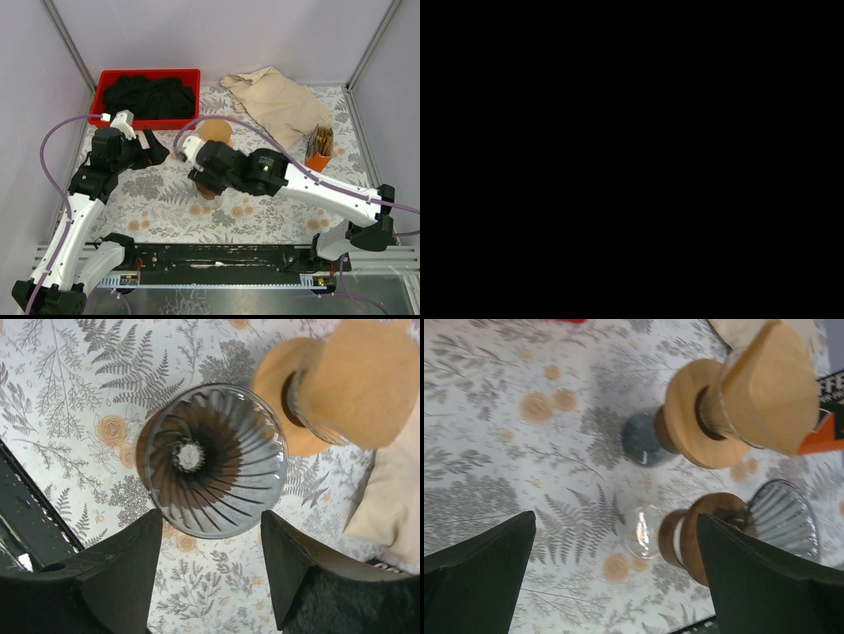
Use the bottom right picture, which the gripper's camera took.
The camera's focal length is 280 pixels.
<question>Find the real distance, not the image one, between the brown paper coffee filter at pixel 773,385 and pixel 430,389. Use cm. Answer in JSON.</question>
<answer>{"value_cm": 34.2}</answer>
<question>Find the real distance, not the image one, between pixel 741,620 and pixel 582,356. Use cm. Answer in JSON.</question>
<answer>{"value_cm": 38.2}</answer>
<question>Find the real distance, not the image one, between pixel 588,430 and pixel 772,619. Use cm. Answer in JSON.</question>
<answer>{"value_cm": 34.1}</answer>
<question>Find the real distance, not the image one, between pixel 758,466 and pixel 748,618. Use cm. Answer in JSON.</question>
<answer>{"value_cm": 51.2}</answer>
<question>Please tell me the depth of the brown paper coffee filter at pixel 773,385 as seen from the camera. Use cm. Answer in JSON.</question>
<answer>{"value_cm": 22.7}</answer>
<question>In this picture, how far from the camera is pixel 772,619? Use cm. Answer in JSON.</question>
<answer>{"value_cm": 7.7}</answer>
